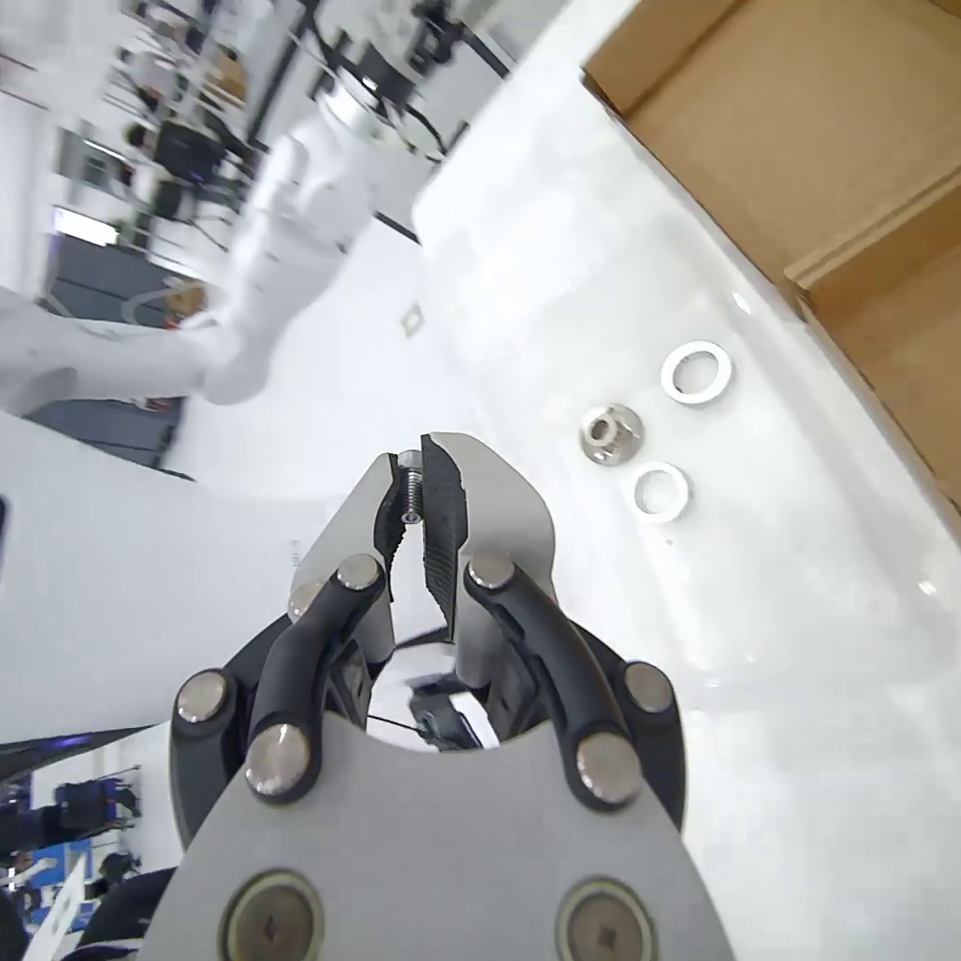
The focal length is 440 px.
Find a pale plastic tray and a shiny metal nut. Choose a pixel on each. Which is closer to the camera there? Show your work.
Pale plastic tray: pixel (798, 636), depth ~ 26.9 cm
Shiny metal nut: pixel (611, 432), depth ~ 37.1 cm
Depths: 26.9 < 37.1
Closer: pale plastic tray
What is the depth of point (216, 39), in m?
2.970
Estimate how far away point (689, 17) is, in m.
0.353
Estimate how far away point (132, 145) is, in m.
3.437
